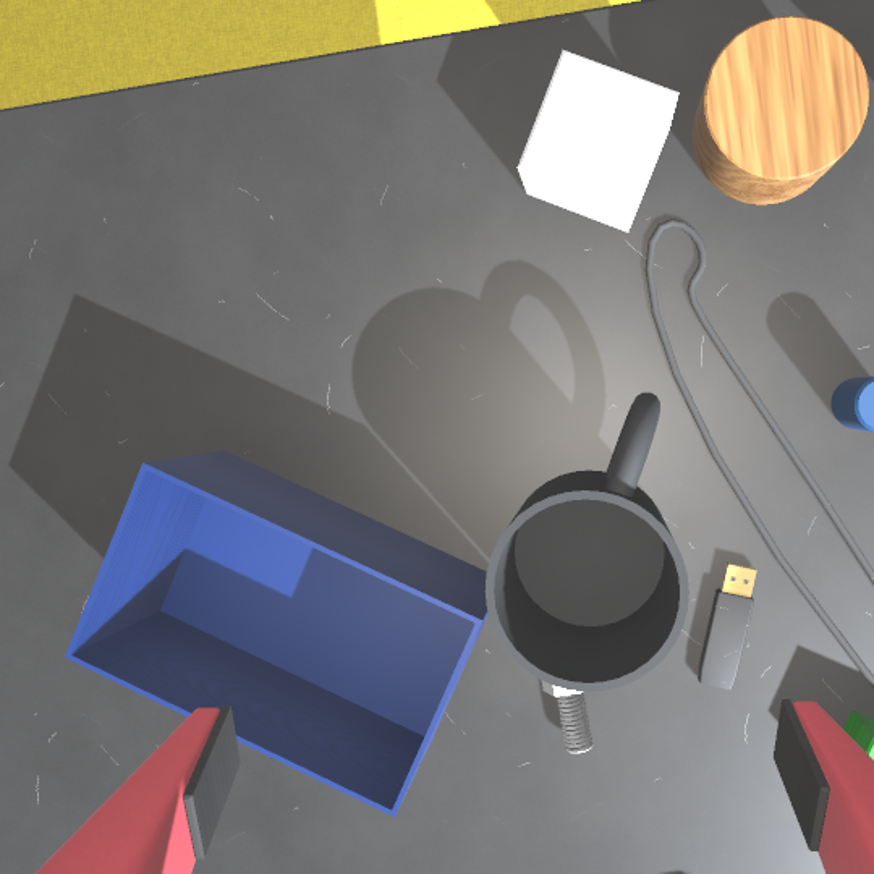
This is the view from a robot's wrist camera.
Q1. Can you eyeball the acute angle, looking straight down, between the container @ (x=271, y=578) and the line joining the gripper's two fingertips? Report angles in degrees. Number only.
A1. 24

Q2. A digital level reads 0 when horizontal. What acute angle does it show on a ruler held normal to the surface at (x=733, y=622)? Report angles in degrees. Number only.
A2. 90

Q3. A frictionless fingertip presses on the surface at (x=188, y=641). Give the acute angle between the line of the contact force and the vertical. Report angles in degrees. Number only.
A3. 90

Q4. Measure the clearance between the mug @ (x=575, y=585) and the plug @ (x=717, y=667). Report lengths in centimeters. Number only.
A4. 2

